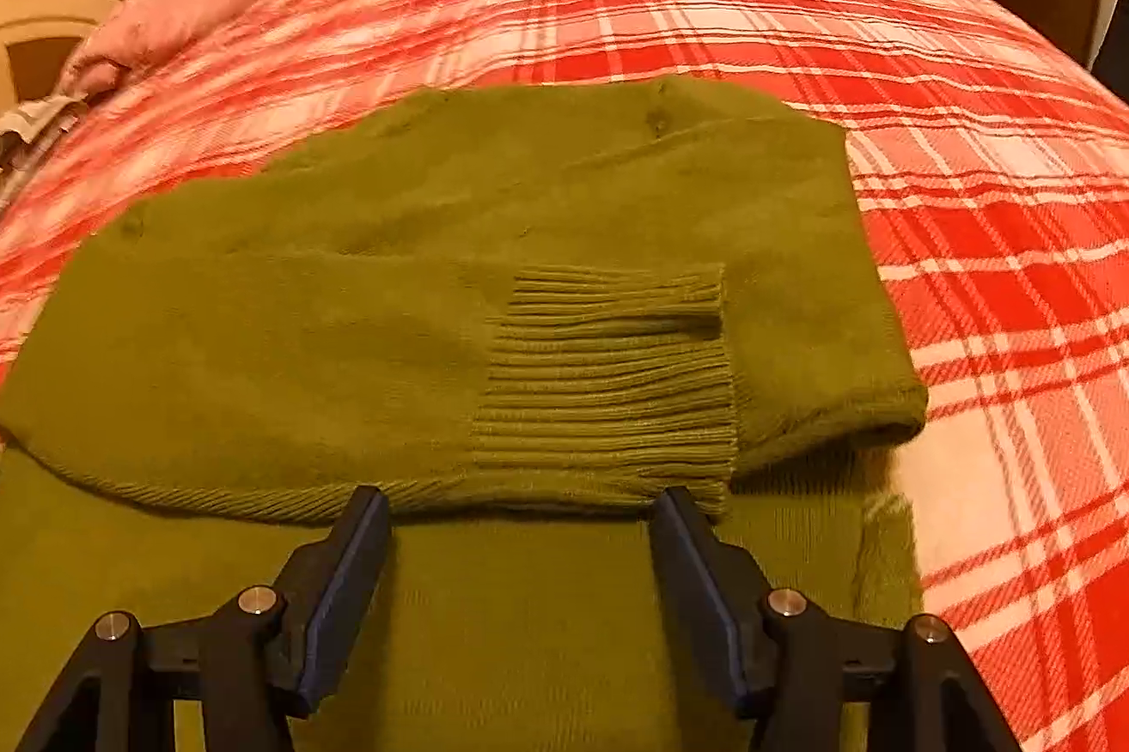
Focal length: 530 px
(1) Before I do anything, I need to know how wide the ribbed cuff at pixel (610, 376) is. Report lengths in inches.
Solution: The ribbed cuff at pixel (610, 376): about 2.5 in.
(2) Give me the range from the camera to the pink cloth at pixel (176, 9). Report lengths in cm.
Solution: Depth: 76.7 cm.
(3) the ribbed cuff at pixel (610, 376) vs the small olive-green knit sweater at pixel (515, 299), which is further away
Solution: The small olive-green knit sweater, I'd say.
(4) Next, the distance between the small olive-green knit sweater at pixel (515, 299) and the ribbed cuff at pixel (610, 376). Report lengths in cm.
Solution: Close to 4.1 cm.
